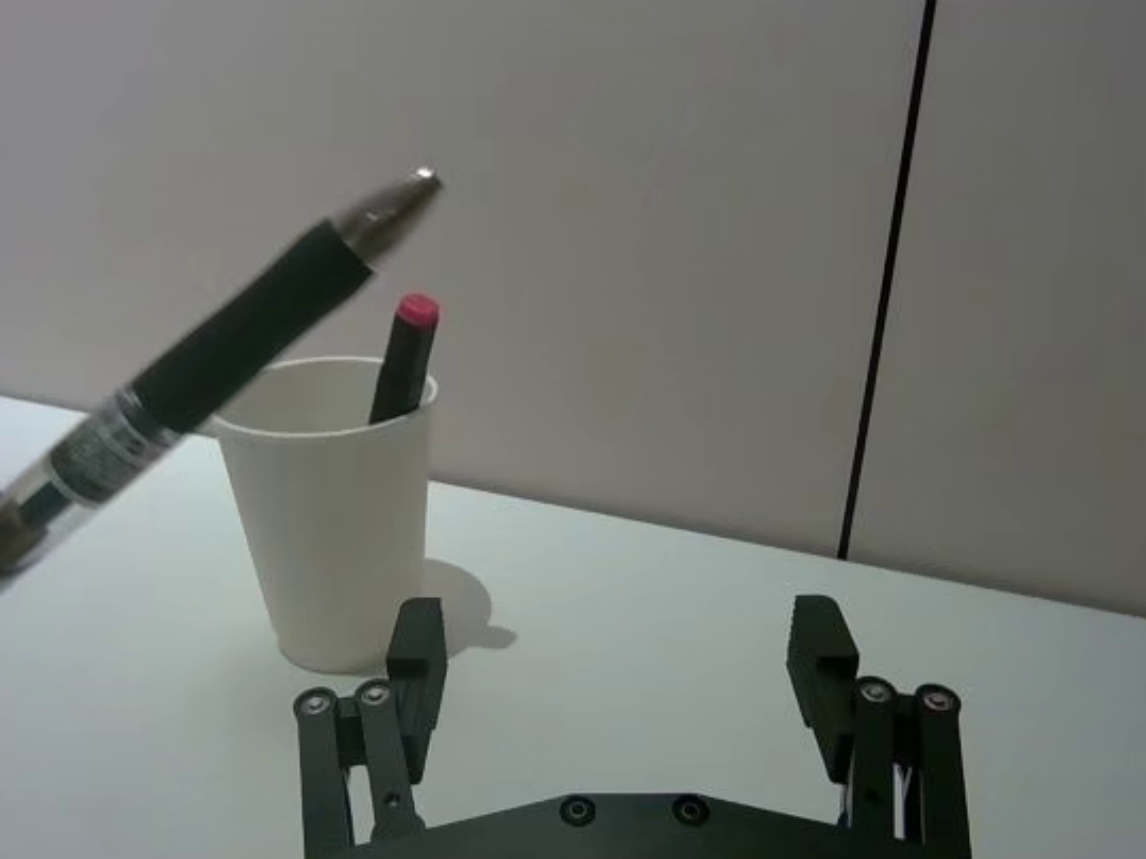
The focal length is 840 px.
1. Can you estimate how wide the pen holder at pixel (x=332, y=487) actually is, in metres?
approximately 0.069 meters
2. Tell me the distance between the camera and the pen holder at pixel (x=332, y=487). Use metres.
approximately 0.295 meters
